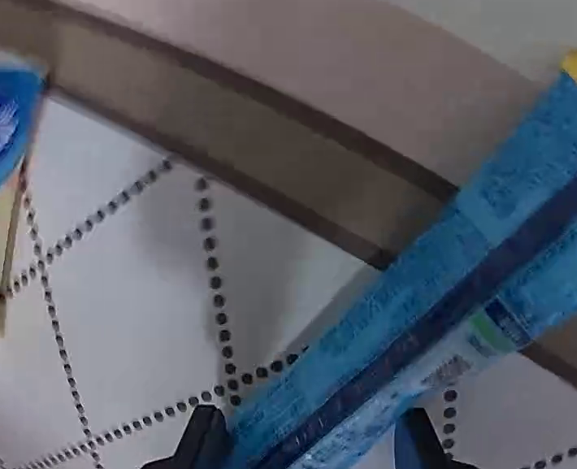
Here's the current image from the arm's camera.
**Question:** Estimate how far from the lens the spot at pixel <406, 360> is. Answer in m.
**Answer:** Measured from the camera, the spot at pixel <406, 360> is 0.098 m away.

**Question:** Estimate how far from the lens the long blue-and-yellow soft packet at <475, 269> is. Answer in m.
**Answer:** Measured from the camera, the long blue-and-yellow soft packet at <475, 269> is 0.094 m away.

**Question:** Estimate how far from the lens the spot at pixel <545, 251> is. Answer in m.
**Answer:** Measured from the camera, the spot at pixel <545, 251> is 0.087 m away.

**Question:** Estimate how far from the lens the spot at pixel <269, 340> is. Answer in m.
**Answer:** Measured from the camera, the spot at pixel <269, 340> is 0.126 m away.

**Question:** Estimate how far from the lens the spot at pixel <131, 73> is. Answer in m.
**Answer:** Measured from the camera, the spot at pixel <131, 73> is 0.120 m away.

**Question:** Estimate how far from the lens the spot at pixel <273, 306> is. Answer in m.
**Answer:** Measured from the camera, the spot at pixel <273, 306> is 0.124 m away.

